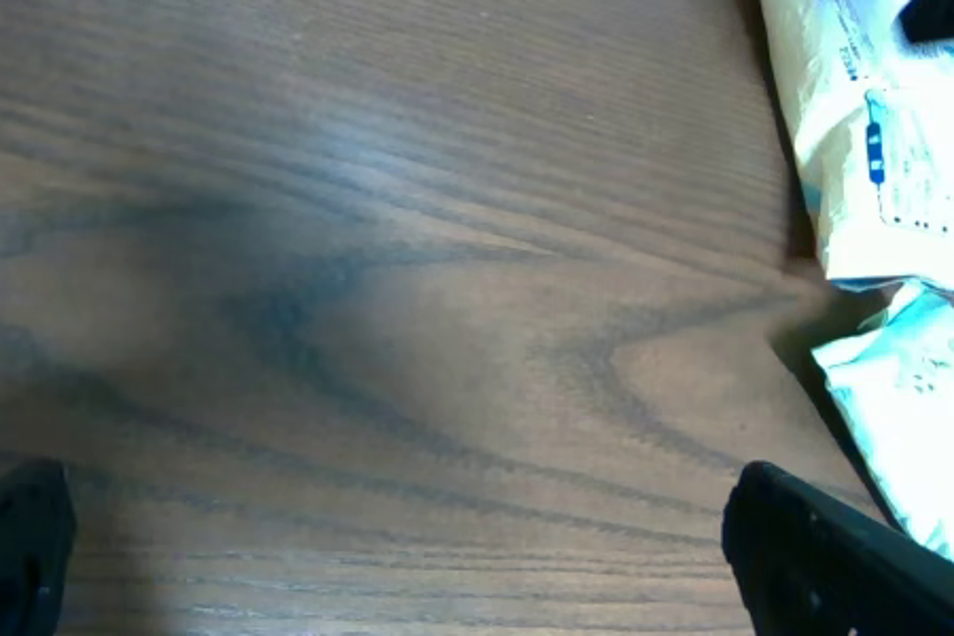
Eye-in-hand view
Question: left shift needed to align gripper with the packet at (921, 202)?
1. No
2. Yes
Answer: 1.

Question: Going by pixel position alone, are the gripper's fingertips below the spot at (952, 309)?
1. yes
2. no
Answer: 1.

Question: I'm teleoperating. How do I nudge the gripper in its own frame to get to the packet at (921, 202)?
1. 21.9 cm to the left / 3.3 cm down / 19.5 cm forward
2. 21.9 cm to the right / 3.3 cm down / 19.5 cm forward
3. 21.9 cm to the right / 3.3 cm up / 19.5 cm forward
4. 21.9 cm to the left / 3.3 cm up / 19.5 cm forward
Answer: 2.

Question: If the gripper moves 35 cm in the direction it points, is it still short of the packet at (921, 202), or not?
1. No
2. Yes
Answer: 1.

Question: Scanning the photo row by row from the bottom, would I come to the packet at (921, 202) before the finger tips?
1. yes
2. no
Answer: 2.

